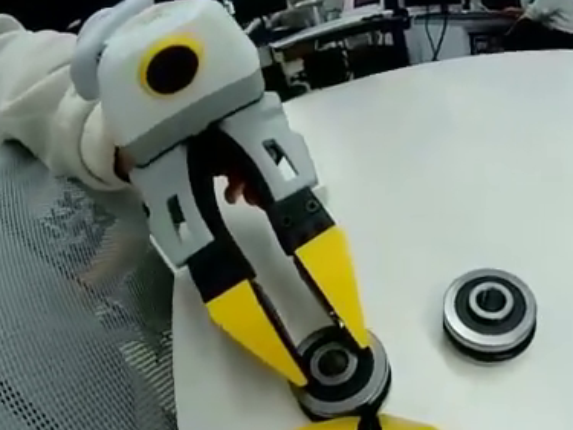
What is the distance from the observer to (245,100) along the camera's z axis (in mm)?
154

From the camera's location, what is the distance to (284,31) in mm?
818

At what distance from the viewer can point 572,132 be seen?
0.219 metres

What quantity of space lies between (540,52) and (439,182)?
0.682 meters

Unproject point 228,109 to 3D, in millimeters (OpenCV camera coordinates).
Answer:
(-30, -52, 154)

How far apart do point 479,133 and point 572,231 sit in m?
0.152

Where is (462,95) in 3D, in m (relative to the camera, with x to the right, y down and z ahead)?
(0.214, -0.163, 0.353)

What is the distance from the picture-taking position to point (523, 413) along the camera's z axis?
0.261 ft

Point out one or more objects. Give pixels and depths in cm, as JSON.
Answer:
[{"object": "held wheel", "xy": [343, 368], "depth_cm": 11.2}]

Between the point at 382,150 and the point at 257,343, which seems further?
the point at 382,150

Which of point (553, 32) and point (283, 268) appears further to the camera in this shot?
point (553, 32)

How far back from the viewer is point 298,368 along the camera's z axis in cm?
11.0

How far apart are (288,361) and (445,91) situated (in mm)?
412

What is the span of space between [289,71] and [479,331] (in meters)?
3.996

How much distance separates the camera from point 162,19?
11.3 cm

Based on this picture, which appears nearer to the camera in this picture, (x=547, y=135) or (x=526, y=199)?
(x=526, y=199)

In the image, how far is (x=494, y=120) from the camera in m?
0.276

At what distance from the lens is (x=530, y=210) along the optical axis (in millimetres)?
161
